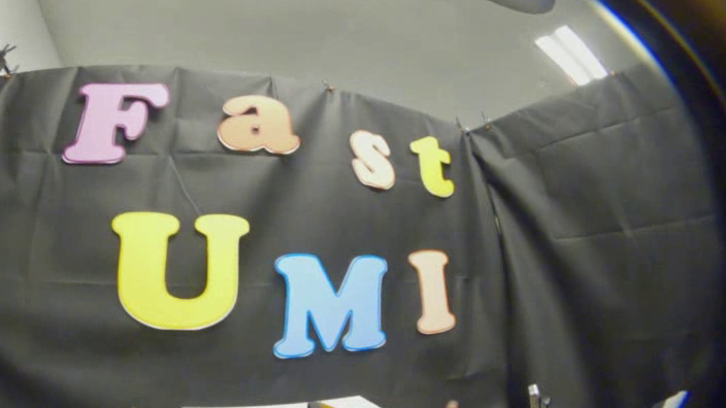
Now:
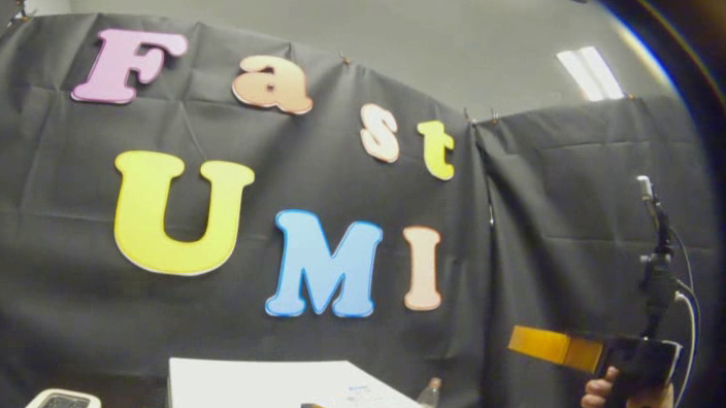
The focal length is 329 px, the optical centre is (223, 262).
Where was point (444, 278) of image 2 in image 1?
[456, 298]
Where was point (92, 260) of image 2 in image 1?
[101, 322]
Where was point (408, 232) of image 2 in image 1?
[414, 257]
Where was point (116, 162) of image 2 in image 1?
[112, 225]
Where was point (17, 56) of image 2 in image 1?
[5, 118]
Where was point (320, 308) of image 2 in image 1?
[330, 346]
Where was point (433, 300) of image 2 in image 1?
[447, 321]
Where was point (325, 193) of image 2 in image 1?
[323, 231]
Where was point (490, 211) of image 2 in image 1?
[496, 222]
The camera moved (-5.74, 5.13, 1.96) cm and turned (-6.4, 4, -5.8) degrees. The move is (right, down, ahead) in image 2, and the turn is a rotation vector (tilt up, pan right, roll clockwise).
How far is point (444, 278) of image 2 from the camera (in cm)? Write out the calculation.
Same point in image 1: (456, 298)
Lens distortion: too large to triangulate
Depth by eye ≈ 102.5 cm
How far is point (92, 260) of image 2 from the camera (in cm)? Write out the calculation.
Same point in image 1: (101, 322)
Lens distortion: too large to triangulate
Depth by eye ≈ 73.0 cm
